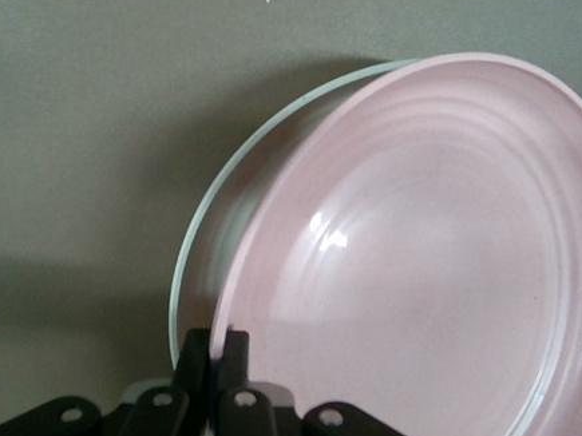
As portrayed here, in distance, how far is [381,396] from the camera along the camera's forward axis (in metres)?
0.216

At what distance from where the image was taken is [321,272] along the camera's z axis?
0.645ft

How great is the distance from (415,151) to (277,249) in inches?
2.49

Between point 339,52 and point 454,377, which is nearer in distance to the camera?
point 339,52

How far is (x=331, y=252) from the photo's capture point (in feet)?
0.646

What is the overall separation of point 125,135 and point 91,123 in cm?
1.3

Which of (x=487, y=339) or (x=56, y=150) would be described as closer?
(x=56, y=150)

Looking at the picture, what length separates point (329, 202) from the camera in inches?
7.46

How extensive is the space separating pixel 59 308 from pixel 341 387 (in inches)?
4.47

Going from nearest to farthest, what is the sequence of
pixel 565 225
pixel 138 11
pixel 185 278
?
pixel 138 11
pixel 185 278
pixel 565 225

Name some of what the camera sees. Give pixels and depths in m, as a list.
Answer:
- pale pink plate (446, 272): 0.218 m

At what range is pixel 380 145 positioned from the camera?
18.8 cm

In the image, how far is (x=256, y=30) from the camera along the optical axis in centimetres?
19.1

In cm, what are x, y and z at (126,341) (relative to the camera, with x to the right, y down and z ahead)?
(-6.7, 5.0, 20.9)

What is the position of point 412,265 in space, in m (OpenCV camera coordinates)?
(0.048, 0.019, 0.212)

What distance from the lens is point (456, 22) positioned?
212mm

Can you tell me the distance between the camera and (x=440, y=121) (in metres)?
0.191

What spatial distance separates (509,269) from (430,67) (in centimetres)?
10.2
